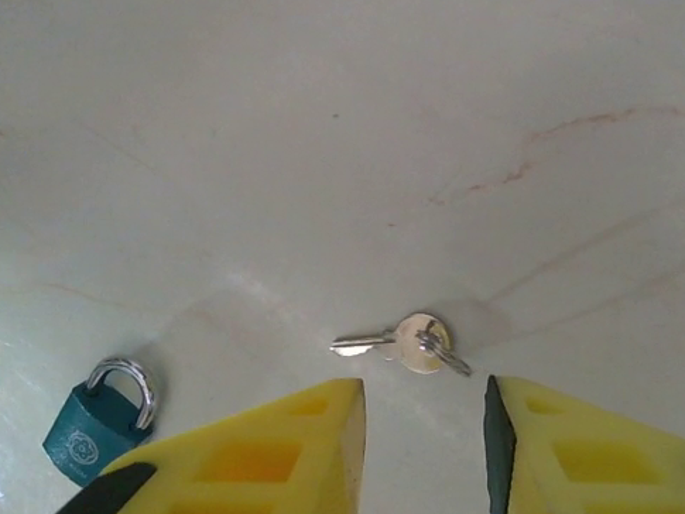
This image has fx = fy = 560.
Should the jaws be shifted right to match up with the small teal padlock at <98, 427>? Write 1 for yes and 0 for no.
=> 0
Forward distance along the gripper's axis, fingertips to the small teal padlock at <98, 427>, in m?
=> 0.038
